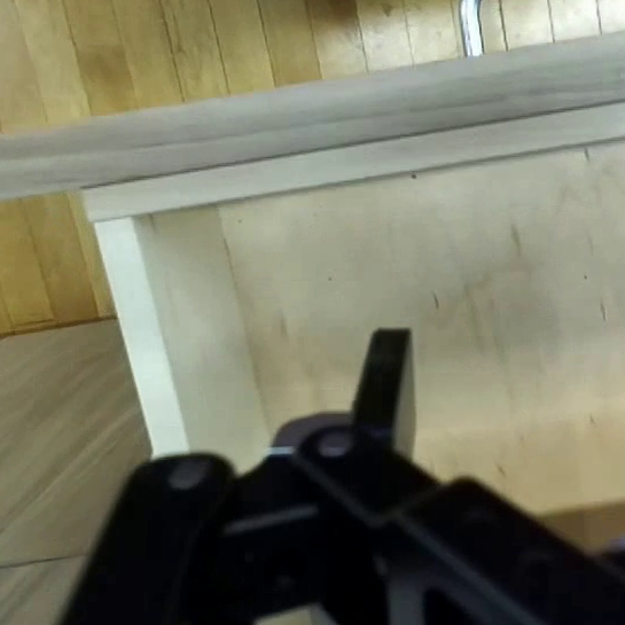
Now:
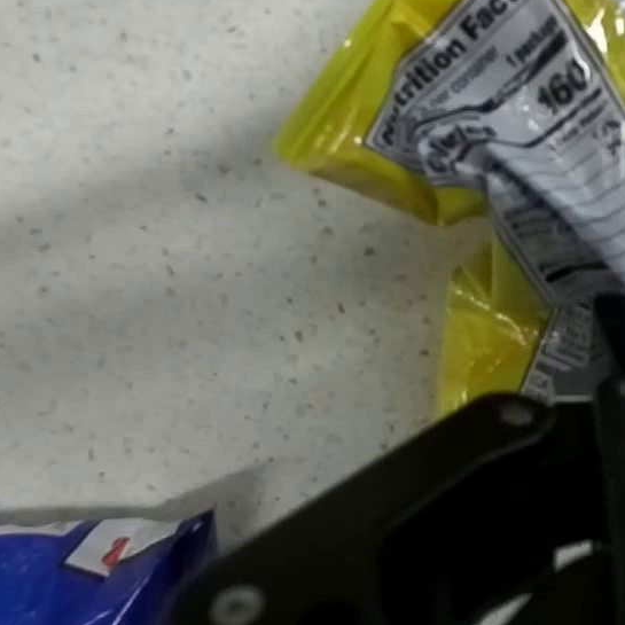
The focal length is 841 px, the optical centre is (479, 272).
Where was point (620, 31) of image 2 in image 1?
out of view
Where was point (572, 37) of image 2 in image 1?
out of view
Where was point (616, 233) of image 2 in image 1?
out of view
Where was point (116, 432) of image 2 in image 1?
out of view
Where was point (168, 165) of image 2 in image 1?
out of view
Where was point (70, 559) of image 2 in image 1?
out of view
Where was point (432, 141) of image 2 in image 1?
out of view
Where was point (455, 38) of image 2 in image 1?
out of view
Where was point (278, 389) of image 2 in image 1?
out of view
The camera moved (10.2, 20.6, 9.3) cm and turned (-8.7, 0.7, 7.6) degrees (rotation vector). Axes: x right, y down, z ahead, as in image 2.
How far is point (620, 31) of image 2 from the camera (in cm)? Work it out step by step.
In image 1: out of view, so can't triangulate
Estimated depth: about 14.1 cm
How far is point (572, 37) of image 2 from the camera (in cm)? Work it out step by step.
In image 1: out of view, so can't triangulate
Estimated depth: about 13.8 cm
